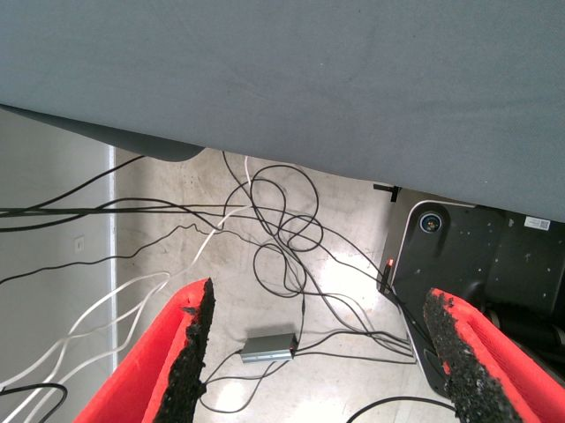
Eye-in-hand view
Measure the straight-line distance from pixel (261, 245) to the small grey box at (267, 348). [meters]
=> 0.424
